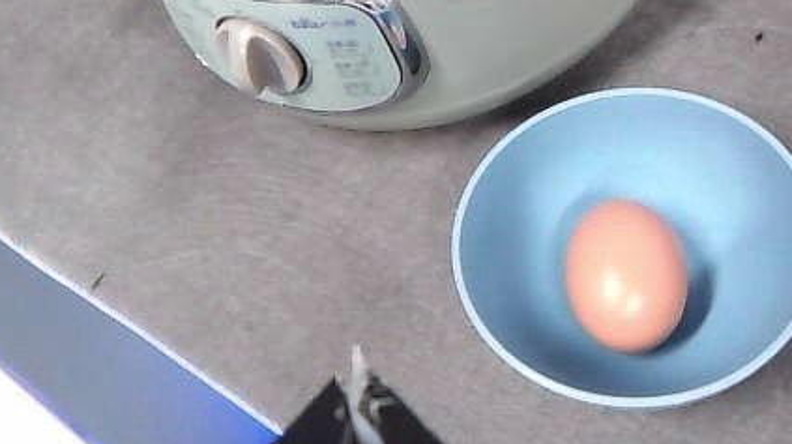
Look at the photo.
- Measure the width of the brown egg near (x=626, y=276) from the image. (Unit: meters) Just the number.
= 0.043
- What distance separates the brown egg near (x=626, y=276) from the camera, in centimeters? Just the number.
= 30.2
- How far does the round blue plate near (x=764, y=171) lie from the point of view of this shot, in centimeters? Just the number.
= 29.5
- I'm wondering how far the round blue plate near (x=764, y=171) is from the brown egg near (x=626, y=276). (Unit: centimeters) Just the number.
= 5.9
